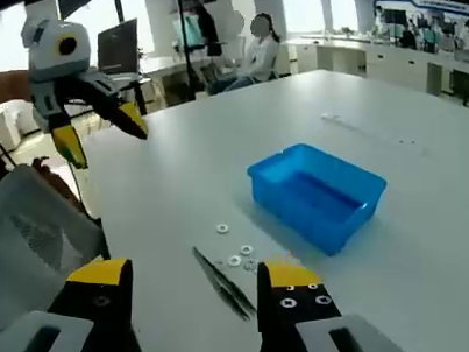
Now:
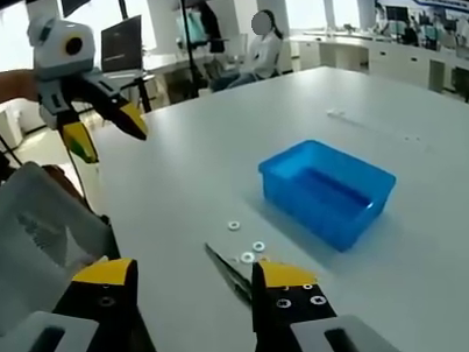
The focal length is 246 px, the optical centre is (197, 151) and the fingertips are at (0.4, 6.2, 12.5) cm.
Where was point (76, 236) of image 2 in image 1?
[69, 236]
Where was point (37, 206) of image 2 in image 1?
[30, 208]
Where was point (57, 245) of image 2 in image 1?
[50, 246]
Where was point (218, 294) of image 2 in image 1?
[205, 297]
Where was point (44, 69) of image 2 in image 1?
[39, 70]
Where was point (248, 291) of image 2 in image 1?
[232, 294]
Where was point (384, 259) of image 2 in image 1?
[374, 262]
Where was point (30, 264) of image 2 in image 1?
[22, 265]
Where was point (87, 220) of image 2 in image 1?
[80, 222]
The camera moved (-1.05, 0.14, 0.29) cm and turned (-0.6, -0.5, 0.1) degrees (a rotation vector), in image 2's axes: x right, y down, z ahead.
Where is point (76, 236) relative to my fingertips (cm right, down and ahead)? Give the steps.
Match in image 1: (69, 236)
Lens distortion: too large to triangulate
Depth by eye ≈ 28.5 cm
Right of the camera ≈ -16.0 cm
Down from the camera ≈ 11.3 cm
Offset = (right, down, depth) − fingertips = (-16.0, 11.3, 28.5) − (0.4, 6.2, 12.5) = (-16.4, 5.1, 16.0) cm
Between the fingers? no
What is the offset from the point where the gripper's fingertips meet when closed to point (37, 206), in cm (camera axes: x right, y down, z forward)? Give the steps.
Match in image 1: (30, 208)
Lens distortion: too large to triangulate
Depth by eye ≈ 25.0 cm
Right of the camera ≈ -19.5 cm
Down from the camera ≈ 6.8 cm
Offset = (right, down, depth) − fingertips = (-19.5, 6.8, 25.0) − (0.4, 6.2, 12.5) = (-19.9, 0.6, 12.5) cm
Between the fingers? no
